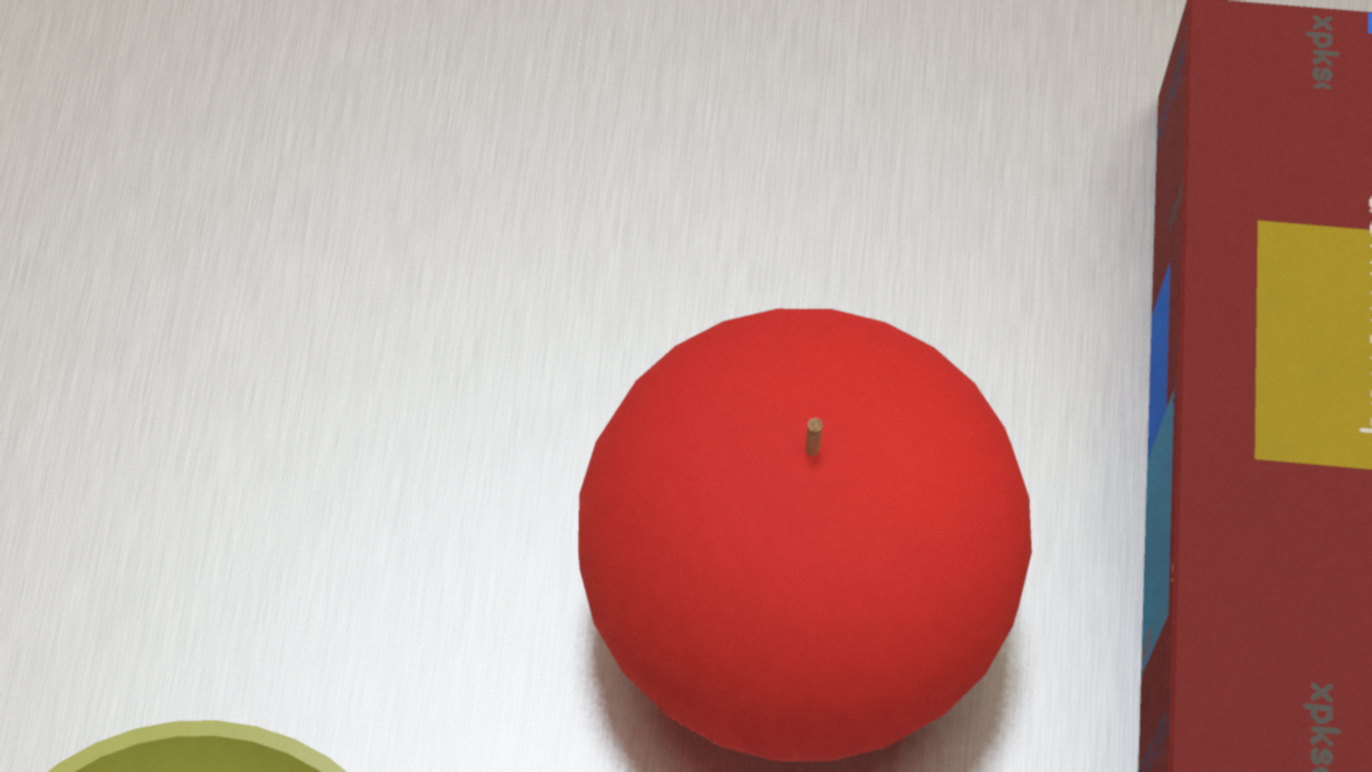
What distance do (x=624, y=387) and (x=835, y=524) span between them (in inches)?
4.06

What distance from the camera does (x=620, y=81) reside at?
61.0cm

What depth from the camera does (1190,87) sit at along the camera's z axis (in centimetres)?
56.3

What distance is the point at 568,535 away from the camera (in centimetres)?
56.6

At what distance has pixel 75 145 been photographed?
60.3cm

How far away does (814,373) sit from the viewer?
499mm

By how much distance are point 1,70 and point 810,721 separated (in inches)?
9.34

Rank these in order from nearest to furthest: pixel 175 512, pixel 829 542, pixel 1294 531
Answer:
1. pixel 829 542
2. pixel 1294 531
3. pixel 175 512

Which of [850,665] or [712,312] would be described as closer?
[850,665]

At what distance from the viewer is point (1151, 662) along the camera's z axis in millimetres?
540

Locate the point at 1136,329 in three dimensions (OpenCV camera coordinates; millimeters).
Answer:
(92, -11, 585)

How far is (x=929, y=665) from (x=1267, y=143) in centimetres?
13.4

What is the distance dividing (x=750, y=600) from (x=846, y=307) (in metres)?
0.12

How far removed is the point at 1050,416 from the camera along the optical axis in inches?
22.72

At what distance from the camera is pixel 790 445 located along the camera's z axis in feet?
1.61

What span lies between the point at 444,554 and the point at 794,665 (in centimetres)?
10.1

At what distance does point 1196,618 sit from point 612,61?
182 millimetres

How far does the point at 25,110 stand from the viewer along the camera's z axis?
0.61m

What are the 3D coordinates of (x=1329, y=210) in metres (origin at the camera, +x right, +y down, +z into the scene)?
(0.123, -0.034, 0.551)

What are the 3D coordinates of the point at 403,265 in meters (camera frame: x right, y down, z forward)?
(-0.058, -0.025, 0.591)

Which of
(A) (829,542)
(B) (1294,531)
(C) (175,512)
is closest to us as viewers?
(A) (829,542)

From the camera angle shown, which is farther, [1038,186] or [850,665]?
[1038,186]

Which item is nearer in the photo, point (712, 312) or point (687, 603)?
point (687, 603)
